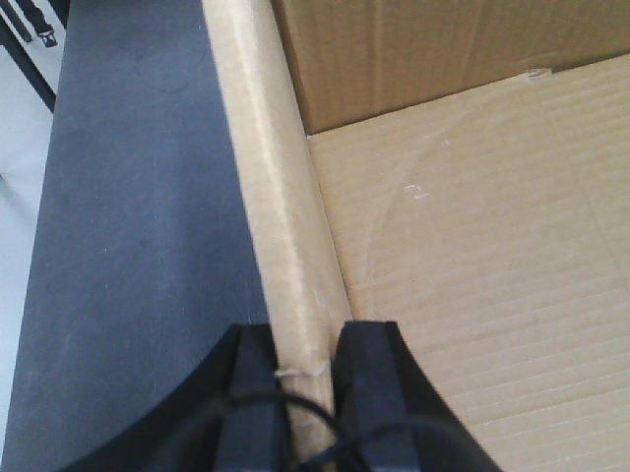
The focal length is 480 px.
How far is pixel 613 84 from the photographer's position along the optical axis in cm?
31.4

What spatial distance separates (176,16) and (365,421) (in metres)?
0.79

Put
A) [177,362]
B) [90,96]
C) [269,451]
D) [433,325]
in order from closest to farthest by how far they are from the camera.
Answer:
[269,451] < [433,325] < [177,362] < [90,96]

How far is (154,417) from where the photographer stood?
7.6cm

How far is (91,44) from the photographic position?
76.1 cm

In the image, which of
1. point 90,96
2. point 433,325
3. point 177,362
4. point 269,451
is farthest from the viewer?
point 90,96

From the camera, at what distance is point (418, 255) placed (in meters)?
0.29

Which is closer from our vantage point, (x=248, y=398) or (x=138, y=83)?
(x=248, y=398)

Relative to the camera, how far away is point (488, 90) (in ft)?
1.06

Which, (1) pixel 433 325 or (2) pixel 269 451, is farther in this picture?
(1) pixel 433 325

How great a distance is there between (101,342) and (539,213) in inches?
16.53

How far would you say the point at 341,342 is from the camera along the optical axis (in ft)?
0.33

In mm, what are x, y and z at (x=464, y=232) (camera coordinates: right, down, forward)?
(95, 11, 291)

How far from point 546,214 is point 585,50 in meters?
0.11

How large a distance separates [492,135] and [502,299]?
10.5 cm

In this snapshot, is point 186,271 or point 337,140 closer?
point 337,140

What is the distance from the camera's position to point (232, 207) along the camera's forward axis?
54.9 cm

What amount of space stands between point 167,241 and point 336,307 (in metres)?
0.45

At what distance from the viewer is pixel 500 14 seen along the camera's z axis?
0.27 meters

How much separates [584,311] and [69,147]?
2.020 ft

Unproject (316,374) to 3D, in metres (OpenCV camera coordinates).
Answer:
(0.002, 0.030, 0.090)

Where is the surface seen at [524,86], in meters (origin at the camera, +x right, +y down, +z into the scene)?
(0.144, -0.083, 0.321)

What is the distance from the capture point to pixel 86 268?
54.5 cm
